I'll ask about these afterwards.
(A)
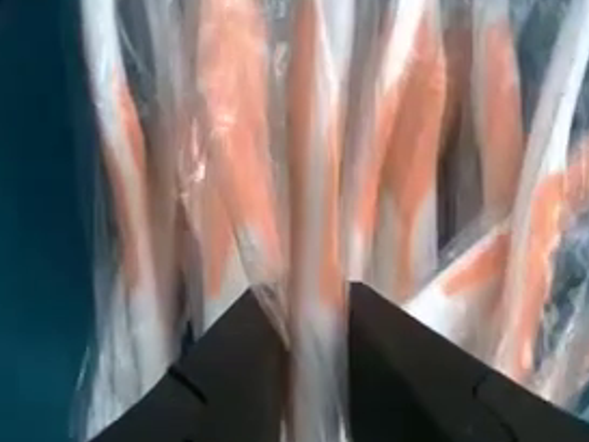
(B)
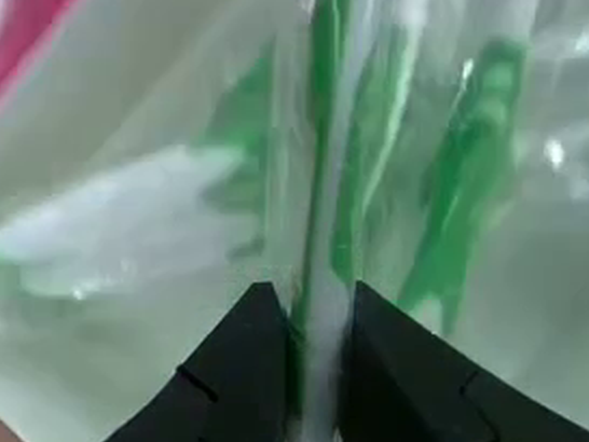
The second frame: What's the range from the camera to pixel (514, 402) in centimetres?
7.0

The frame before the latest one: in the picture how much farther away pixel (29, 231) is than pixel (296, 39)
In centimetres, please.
4.1

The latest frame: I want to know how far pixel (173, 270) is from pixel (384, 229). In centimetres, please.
4.8

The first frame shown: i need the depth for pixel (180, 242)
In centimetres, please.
12.5

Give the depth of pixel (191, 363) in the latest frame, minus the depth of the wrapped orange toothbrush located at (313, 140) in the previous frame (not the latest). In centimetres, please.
-3.6

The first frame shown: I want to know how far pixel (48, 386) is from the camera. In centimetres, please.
16.4

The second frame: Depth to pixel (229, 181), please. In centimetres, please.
14.3

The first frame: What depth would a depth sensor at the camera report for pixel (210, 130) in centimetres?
11.6

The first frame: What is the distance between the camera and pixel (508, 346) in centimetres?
12.3

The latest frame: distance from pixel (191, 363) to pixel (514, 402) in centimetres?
3.4

